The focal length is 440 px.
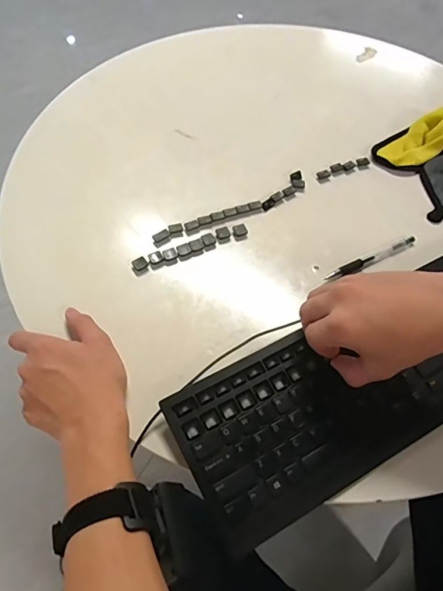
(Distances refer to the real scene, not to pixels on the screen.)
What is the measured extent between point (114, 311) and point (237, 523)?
0.243m

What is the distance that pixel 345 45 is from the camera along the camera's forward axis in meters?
0.763

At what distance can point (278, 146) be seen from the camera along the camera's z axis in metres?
0.633

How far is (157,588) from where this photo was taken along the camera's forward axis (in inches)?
10.60

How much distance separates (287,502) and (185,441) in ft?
0.333

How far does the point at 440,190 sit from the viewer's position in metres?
0.587

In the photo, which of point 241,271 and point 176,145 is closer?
point 241,271

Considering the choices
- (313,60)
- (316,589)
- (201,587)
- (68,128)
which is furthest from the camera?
(316,589)

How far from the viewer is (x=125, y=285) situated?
1.617 feet

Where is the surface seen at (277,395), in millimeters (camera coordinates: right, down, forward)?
(53, 95, 414)

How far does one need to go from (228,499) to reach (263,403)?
88mm

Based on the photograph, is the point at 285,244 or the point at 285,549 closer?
the point at 285,244

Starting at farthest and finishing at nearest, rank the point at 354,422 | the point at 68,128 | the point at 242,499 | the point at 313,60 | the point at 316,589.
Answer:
the point at 316,589
the point at 313,60
the point at 68,128
the point at 354,422
the point at 242,499

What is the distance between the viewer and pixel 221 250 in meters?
0.522

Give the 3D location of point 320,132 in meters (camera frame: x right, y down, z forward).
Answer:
(0.148, -0.243, 0.652)

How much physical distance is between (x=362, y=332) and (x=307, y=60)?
0.587 m

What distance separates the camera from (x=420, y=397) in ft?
1.402

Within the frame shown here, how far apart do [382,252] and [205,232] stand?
0.706 feet

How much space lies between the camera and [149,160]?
60.1 centimetres

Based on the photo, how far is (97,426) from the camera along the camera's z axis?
36.4 centimetres

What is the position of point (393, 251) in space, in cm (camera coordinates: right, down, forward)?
(20.6, -5.2, 52.3)

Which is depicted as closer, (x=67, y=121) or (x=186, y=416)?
(x=186, y=416)

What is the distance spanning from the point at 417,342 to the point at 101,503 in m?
0.268
